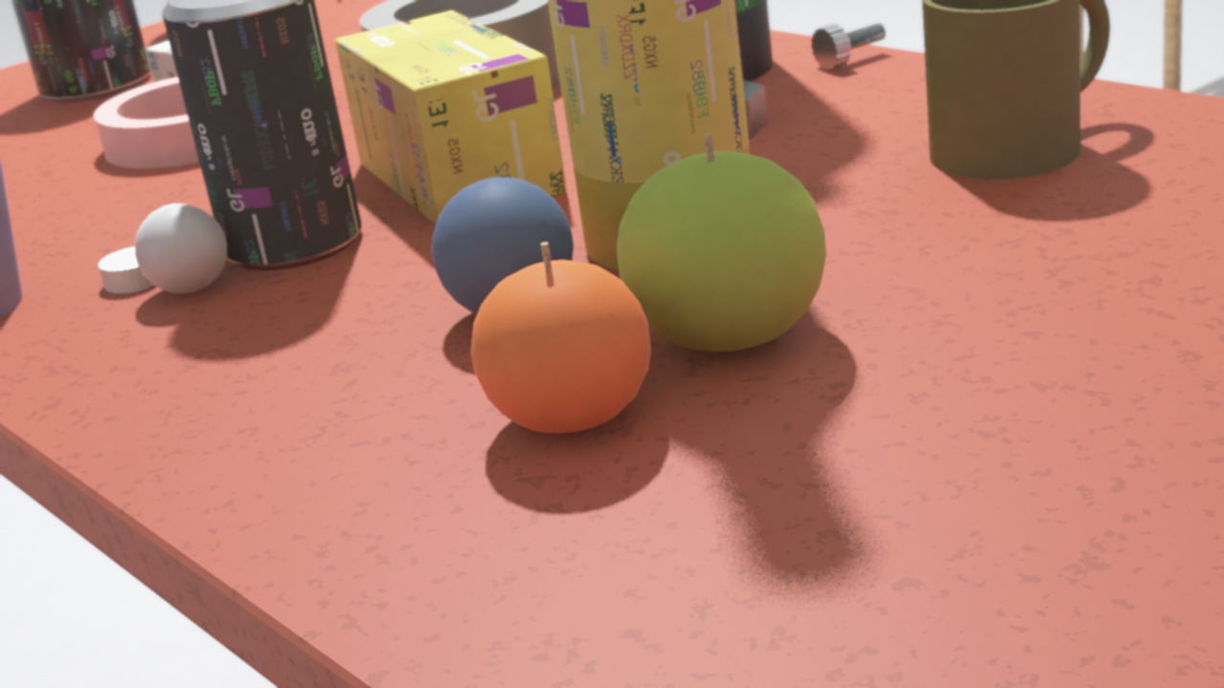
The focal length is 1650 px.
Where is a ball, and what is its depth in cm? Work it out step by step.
Position in the image: (495, 237)
Edges: (435, 271), (556, 203)
Span in the image = √((556 − 435)² + (271 − 203)²) = 139 px
Actual span ≈ 5.4 cm
Depth = focal length × actual span / span in the image = 1650 × 5.4 / 139 = 64.1 cm
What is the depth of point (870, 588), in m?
0.466
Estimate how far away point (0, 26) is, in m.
4.367
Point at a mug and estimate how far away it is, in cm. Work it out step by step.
Position in the image: (1008, 83)
Edges: (926, 89), (1083, 89)
Span in the image = 1083 − 926 = 157 px
Actual span ≈ 6.9 cm
Depth = focal length × actual span / span in the image = 1650 × 6.9 / 157 = 72.5 cm
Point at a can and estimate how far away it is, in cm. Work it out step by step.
Position in the image: (265, 128)
Edges: (194, 141), (338, 111)
Span in the image = √((338 − 194)² + (141 − 111)²) = 147 px
Actual span ≈ 6.4 cm
Depth = focal length × actual span / span in the image = 1650 × 6.4 / 147 = 71.8 cm
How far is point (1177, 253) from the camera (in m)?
0.639
